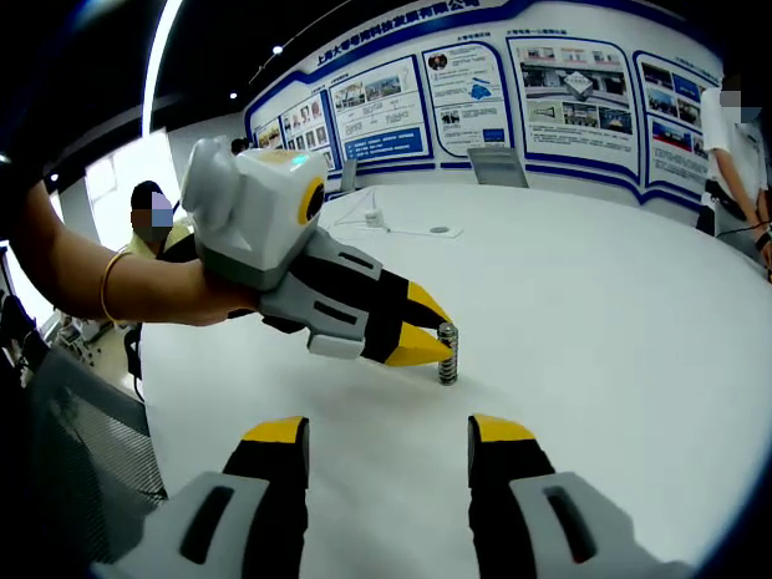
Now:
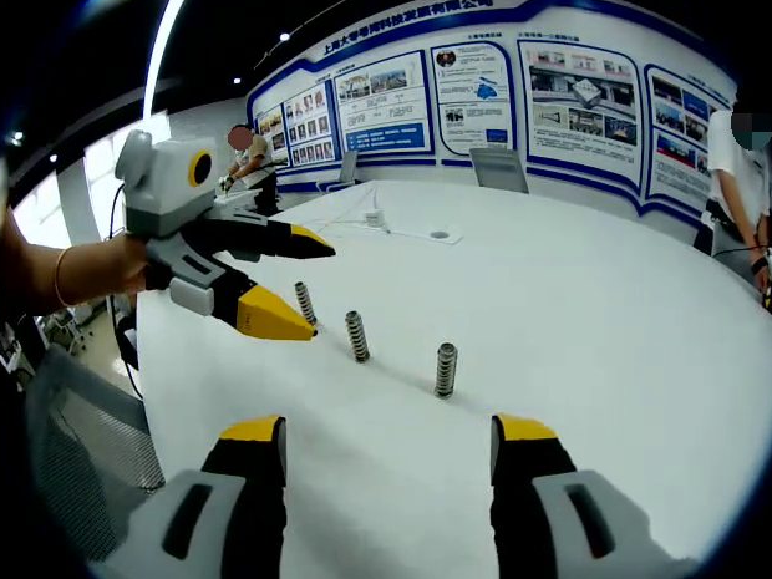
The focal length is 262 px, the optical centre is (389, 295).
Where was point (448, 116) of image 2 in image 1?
[444, 119]
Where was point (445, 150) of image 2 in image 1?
[443, 153]
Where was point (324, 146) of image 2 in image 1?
[323, 156]
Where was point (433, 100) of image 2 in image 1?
[429, 104]
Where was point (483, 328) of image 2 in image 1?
[487, 313]
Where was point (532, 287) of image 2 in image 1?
[535, 272]
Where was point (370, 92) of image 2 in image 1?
[365, 100]
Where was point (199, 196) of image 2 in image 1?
moved
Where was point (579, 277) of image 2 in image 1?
[583, 260]
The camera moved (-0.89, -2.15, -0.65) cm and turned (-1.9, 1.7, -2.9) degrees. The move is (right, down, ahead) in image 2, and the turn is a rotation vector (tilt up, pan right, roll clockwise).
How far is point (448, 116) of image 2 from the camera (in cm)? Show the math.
In image 1: (444, 119)
Lens distortion: too large to triangulate
Depth ≈ 183.0 cm
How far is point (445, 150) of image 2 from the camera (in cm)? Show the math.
In image 1: (443, 153)
Lens distortion: too large to triangulate
Depth ≈ 205.2 cm
